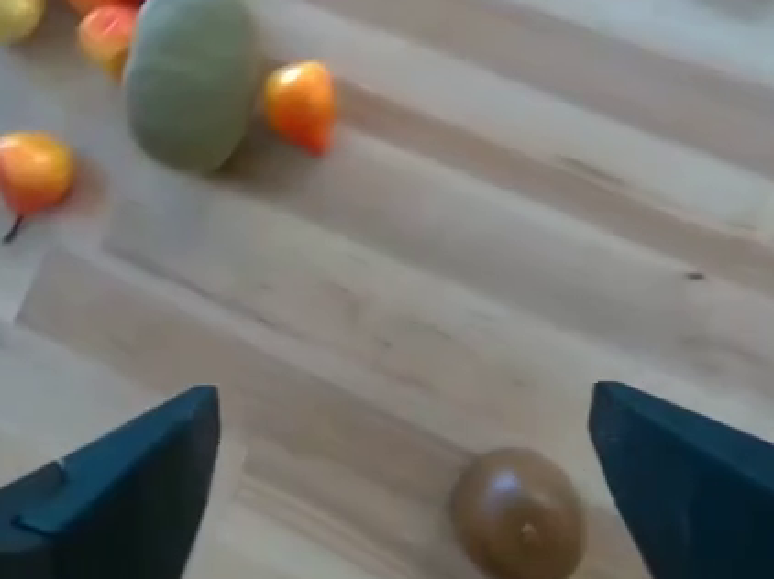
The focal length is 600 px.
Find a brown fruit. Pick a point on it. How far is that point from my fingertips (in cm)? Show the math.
Where the fingertips would meet: pixel (417, 403), depth ≈ 10.9 cm
Brown fruit: pixel (518, 515), depth ≈ 20.3 cm
Ahead = object depth − fingertip depth = 20.3 − 10.9 = 9.4 cm
Right of the fingertips ≈ 4.4 cm
Down from the fingertips ≈ 5.5 cm
Total distance = √(ahead² + right² + down²) = √(9.4² + 4.4² + 5.5²) = 11.7 cm
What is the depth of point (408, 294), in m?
0.24
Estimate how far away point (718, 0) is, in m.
0.24
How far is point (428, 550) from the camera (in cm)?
23.0
